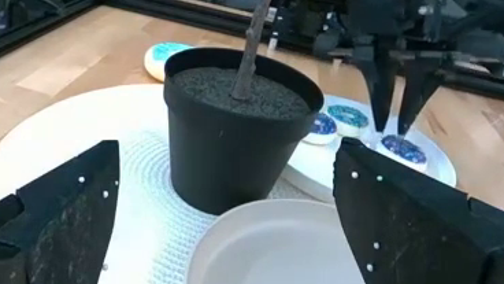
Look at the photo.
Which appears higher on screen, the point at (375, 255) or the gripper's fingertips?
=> the gripper's fingertips
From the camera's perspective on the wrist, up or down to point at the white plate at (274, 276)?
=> down
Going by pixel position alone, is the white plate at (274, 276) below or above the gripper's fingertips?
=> below
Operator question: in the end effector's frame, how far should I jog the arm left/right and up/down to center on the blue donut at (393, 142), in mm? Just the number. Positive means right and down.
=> [199, 154]
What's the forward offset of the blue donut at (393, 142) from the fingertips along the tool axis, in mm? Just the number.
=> 310
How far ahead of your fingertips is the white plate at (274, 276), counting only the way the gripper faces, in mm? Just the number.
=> 136
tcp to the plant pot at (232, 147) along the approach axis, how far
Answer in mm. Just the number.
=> 172
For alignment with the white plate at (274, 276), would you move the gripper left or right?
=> right
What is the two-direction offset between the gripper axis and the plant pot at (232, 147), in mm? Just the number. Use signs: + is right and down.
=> [19, 87]
